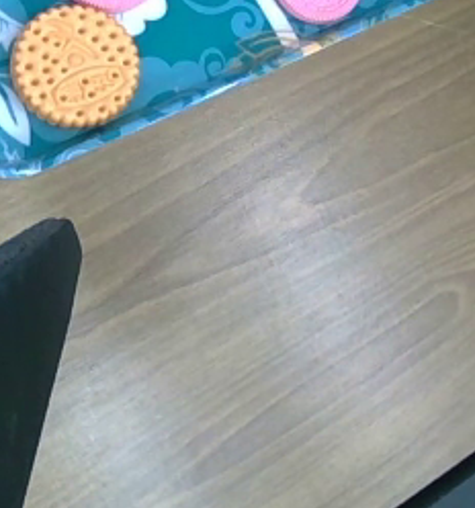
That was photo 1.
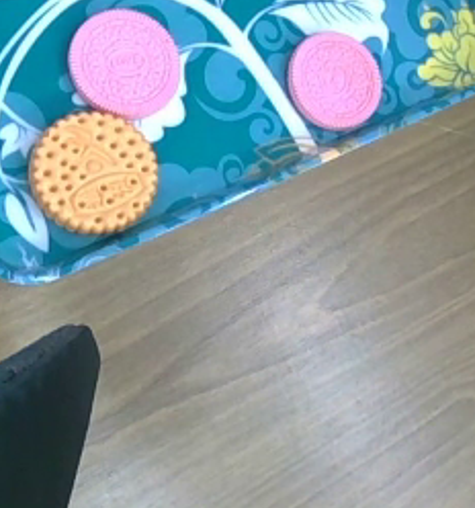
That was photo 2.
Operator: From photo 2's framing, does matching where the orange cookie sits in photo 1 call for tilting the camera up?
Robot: No
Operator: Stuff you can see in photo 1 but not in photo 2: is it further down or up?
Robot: Down
